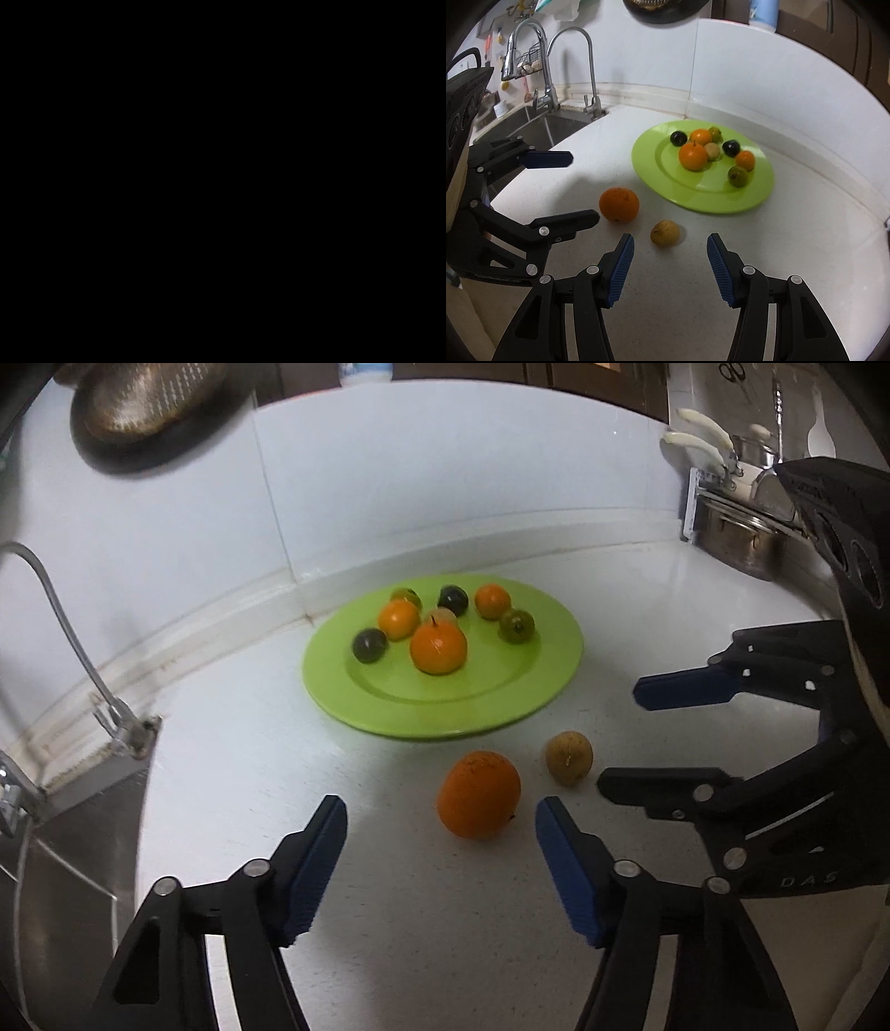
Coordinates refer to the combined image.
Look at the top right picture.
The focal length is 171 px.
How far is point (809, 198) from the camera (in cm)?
22.6
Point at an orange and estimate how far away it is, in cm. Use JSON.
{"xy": [619, 204], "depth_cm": 15.6}
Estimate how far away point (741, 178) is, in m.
0.209
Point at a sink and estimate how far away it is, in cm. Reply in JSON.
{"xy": [551, 125], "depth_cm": 38.5}
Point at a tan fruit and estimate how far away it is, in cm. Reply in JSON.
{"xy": [665, 232], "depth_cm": 15.2}
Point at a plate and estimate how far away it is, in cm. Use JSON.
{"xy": [709, 205], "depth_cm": 18.4}
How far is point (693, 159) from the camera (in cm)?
22.1
